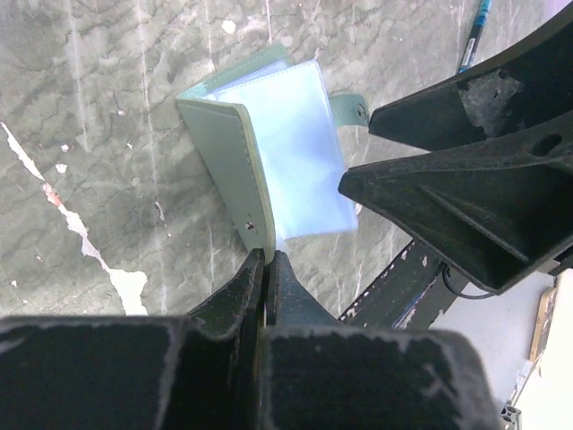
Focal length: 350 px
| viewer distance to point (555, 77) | 15 cm |
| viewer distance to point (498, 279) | 14 cm |
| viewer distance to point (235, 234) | 21 cm |
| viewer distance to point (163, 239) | 18 cm |
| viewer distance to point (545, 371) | 77 cm |
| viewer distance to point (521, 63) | 15 cm |
